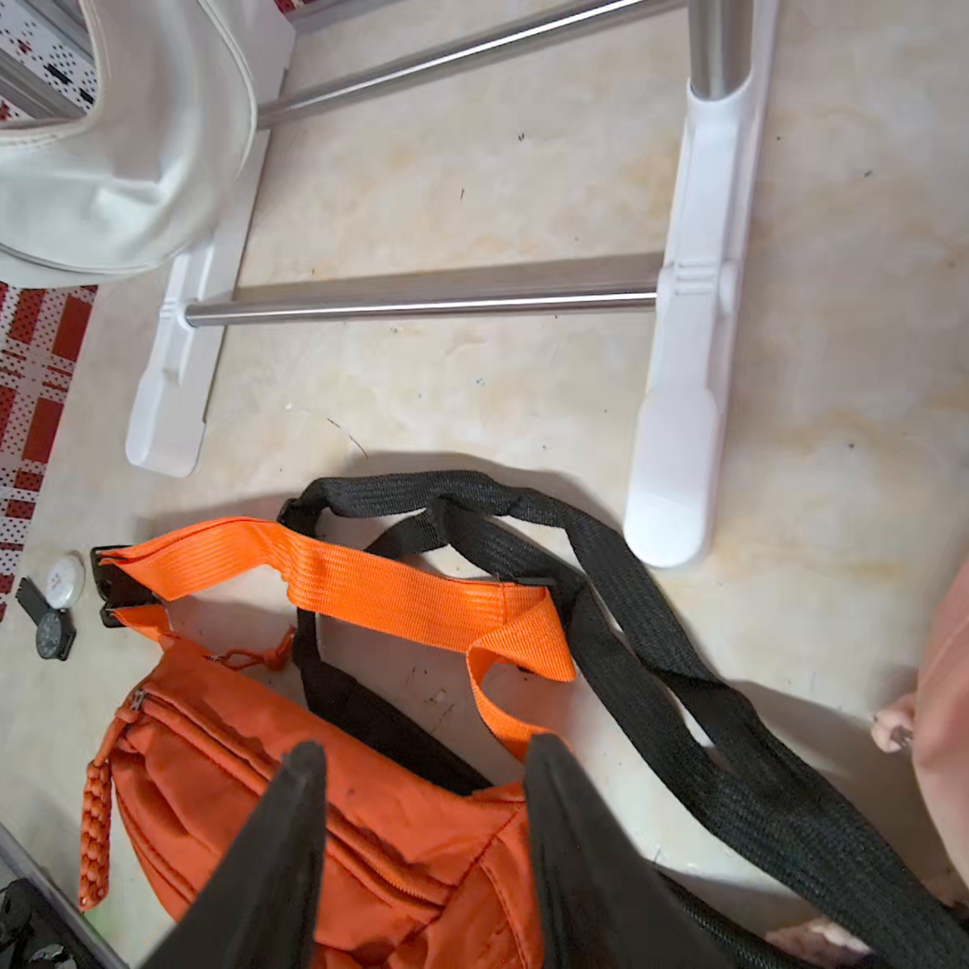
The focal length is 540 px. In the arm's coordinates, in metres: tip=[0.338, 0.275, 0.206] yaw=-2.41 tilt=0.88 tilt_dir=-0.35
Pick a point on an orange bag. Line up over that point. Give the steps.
Orange bag: at (428, 873)
Going straight down, the gripper lands at: (619, 702)
Offset right in the image: about -0.068 m
Offset up in the image: about -0.058 m
Image right, in the arm's axes = (cos(yaw), sin(yaw)) = (cos(-2.41), sin(-2.41)) = (-0.744, -0.668)
Image up, in the arm's axes = (-sin(yaw), cos(yaw)) = (0.668, -0.744)
Move = offset right * image right + offset up * image up = -0.068 * (-0.744, -0.668) + (-0.058) * (0.668, -0.744) = (0.012, 0.089) m
Goal = tip + move = (0.338, 0.275) + (0.012, 0.089) = (0.350, 0.364) m
Length of the move = sqrt(0.012^2 + 0.089^2) = 0.090 m
Lined up already (within 0.02 m)? 0.090 >= 0.02, so no
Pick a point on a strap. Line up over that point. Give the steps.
Strap: at (757, 795)
Going straight down, the gripper lands at: (619, 702)
Offset right in the image: about 0.050 m
Offset up in the image: about -0.028 m
Image right, in the arm's axes = (cos(yaw), sin(yaw)) = (cos(-2.41), sin(-2.41)) = (-0.744, -0.668)
Image up, in the arm's axes = (-sin(yaw), cos(yaw)) = (0.668, -0.744)
Move = offset right * image right + offset up * image up = 0.050 * (-0.744, -0.668) + (-0.028) * (0.668, -0.744) = (-0.056, -0.013) m
Goal = tip + move = (0.338, 0.275) + (-0.056, -0.013) = (0.282, 0.262) m
Length of the move = sqrt((-0.056)^2 + (-0.013)^2) = 0.057 m
Lined up already (within 0.02 m)? 0.057 >= 0.02, so no
